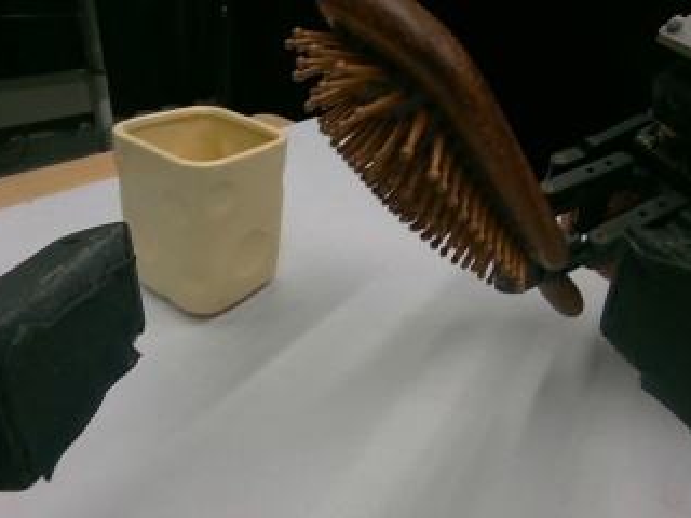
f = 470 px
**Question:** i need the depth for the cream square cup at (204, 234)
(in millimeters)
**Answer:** 261

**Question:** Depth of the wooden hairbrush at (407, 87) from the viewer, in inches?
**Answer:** 6

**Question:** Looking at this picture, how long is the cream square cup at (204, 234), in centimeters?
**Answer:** 14

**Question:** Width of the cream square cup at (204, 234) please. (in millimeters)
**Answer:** 95

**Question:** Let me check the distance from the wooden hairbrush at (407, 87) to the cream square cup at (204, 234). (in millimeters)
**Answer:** 152

